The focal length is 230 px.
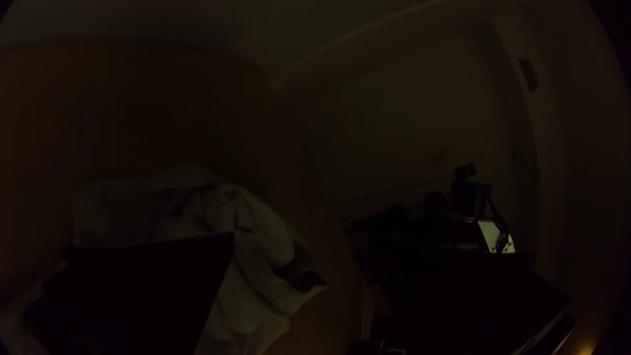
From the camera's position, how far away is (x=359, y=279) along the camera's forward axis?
568mm

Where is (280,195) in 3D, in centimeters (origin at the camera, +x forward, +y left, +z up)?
(38.9, 3.6, -2.6)

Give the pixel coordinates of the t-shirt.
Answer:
(253,276)

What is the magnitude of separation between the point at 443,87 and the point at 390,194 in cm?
79.0

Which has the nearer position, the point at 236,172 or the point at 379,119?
the point at 236,172

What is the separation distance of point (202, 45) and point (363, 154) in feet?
3.88

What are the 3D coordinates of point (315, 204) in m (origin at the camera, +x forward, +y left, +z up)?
(0.495, -0.030, -0.054)

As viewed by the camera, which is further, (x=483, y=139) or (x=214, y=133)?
(x=483, y=139)

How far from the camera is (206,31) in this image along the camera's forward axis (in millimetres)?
319

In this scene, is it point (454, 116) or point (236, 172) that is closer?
point (236, 172)

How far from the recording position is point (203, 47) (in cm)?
33.3

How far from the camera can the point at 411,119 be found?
4.021 ft

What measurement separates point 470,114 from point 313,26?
121.3 cm

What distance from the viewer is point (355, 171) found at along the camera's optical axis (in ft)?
4.69

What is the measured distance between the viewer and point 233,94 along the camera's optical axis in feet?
1.21

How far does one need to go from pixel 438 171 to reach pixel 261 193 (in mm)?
1347

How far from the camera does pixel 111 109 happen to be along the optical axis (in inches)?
6.28

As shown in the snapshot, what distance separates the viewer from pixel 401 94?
3.893 ft
